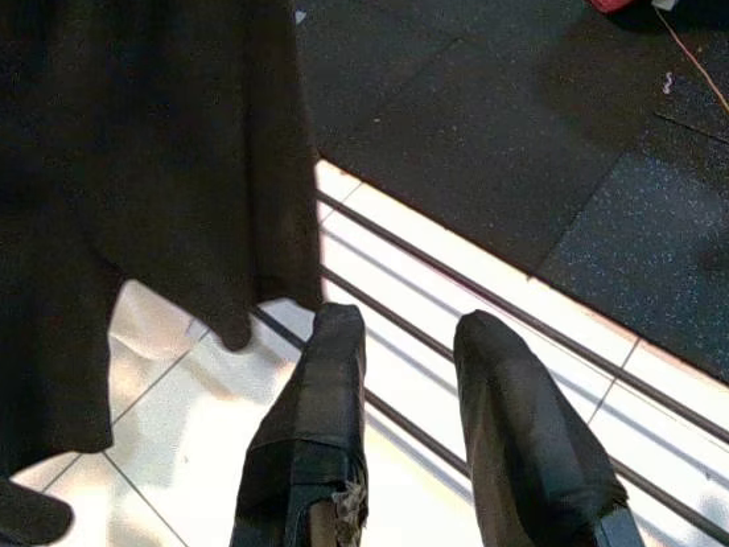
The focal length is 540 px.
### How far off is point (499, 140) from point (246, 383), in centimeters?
63.5 centimeters

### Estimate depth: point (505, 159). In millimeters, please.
988 millimeters

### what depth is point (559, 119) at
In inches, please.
40.4 inches

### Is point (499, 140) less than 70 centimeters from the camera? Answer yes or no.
no

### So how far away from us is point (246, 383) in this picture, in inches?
33.2 inches

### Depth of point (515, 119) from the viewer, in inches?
40.8 inches

